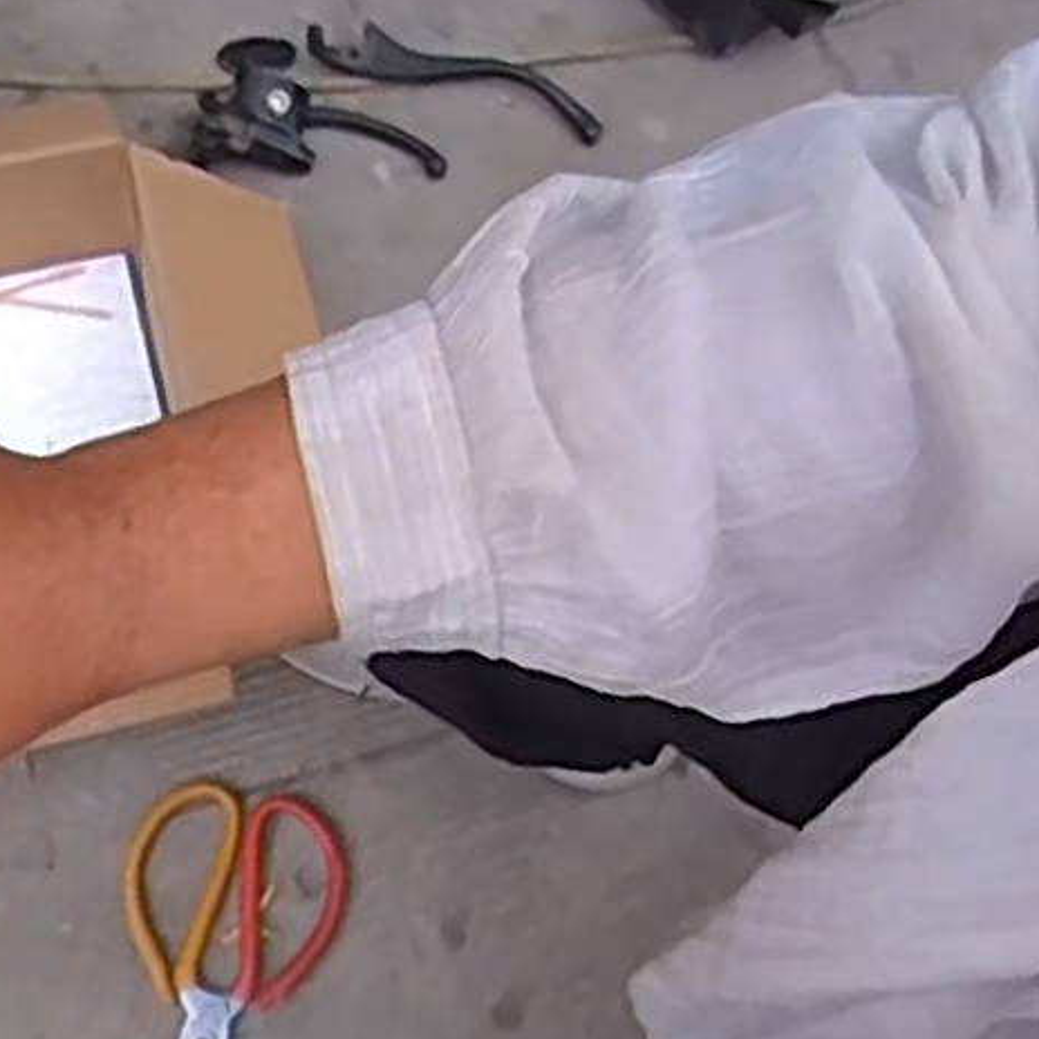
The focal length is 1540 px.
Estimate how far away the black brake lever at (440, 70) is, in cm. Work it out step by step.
Edges: (305, 33), (598, 117)
Physical size: about 19.3 cm
Apparent size = sqrt((598 - 305)^2 + (117 - 33)^2) = 305 px
Depth = focal length * physical size / apparent size = 1540 * 19.3 / 305 = 97.4 cm
